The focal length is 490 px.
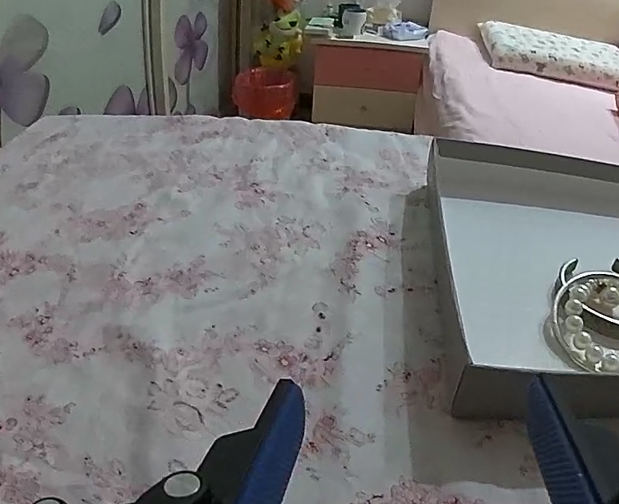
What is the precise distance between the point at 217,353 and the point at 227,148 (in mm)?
214

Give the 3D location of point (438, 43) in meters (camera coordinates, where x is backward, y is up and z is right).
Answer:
(-1.832, 0.855, 0.493)

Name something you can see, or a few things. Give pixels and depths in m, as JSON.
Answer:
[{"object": "shallow grey box", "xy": [497, 390], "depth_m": 0.177}, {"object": "pink bed", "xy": [577, 95], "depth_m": 1.499}, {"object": "nightstand", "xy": [365, 75], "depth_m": 1.894}]

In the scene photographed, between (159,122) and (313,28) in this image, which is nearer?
(159,122)

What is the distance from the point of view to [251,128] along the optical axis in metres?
0.424

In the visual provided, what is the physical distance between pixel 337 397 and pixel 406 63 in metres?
1.854

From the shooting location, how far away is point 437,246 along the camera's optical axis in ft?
0.856

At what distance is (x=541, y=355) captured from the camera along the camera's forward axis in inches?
8.56

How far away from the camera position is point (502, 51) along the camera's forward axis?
1.611m

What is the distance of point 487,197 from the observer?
0.331 metres

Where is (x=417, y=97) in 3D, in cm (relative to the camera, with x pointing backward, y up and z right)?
(-190.3, 63.4, 42.2)

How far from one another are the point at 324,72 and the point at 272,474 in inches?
78.04

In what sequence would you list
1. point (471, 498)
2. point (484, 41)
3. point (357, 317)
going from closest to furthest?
point (471, 498), point (357, 317), point (484, 41)

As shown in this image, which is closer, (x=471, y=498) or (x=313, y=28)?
(x=471, y=498)

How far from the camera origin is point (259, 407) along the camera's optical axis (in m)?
0.200

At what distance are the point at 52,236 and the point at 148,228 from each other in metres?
0.071

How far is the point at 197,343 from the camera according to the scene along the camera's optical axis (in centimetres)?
22.8

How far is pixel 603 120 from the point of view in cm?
133.3
